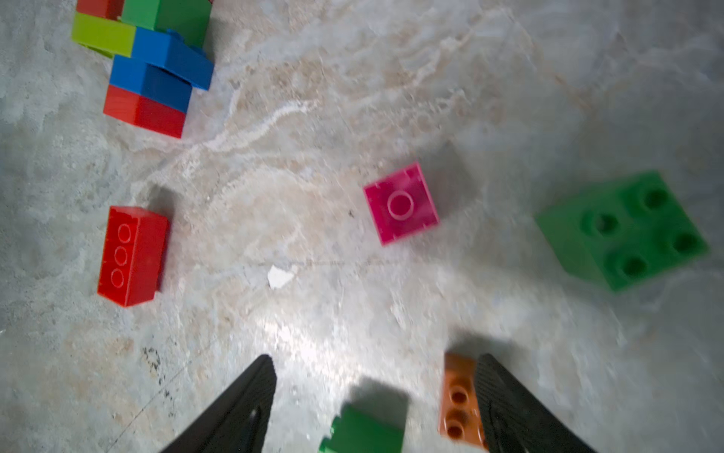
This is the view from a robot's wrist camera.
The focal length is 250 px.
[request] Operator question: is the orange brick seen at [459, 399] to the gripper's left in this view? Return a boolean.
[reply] false
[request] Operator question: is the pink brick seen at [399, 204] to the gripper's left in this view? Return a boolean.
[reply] false
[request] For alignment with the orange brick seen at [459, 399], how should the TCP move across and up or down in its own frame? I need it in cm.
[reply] 4.4 centimeters right, 4.1 centimeters down
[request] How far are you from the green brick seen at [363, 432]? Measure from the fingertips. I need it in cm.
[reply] 7.8 centimeters
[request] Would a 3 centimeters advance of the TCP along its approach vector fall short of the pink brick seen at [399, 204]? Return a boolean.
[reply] true
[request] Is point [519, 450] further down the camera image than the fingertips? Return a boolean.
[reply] true
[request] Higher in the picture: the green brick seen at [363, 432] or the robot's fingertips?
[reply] the robot's fingertips
